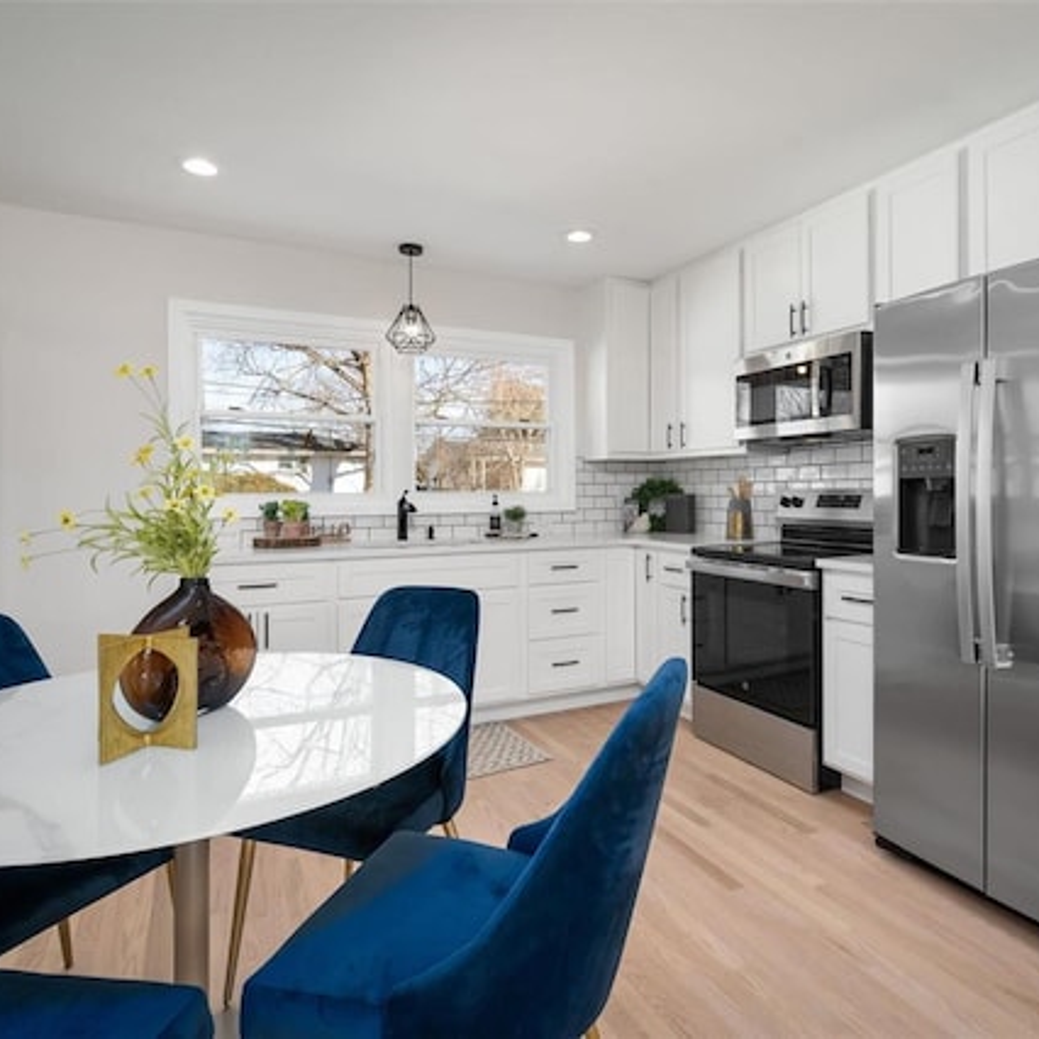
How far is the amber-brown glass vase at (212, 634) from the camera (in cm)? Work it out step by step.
Opposite edges: (133, 714), (239, 609)
True size ≈ 29.1 cm
Size in the image = √((239 - 133)² + (714 - 609)²) = 149 px
Focal length ≈ 730 px
Distance = focal length × true size / size in the image = 730 × 29.1 / 149 = 142.6 cm
